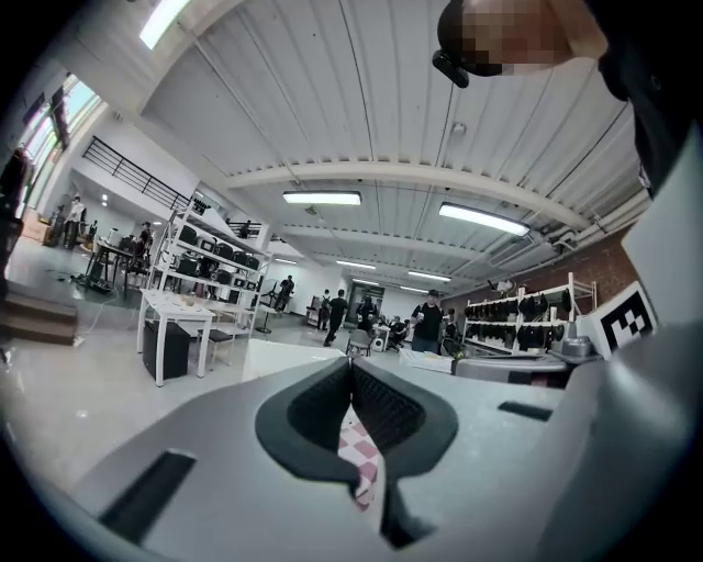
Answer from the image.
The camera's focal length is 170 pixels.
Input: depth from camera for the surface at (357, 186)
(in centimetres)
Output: The distance between the lens and the surface at (357, 186) is 226.3cm.
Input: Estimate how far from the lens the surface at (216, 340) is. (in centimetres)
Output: In camera coordinates, the surface at (216, 340) has a depth of 160.9cm.
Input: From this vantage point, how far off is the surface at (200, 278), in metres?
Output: Measured from the camera, the surface at (200, 278) is 2.017m away.
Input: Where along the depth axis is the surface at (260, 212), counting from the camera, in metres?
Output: The surface at (260, 212) has a depth from the camera of 3.311m.
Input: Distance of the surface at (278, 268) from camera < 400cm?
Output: Nope
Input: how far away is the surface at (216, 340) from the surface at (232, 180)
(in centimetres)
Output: Straight-line distance, the surface at (232, 180) to the surface at (216, 340): 261.7cm.
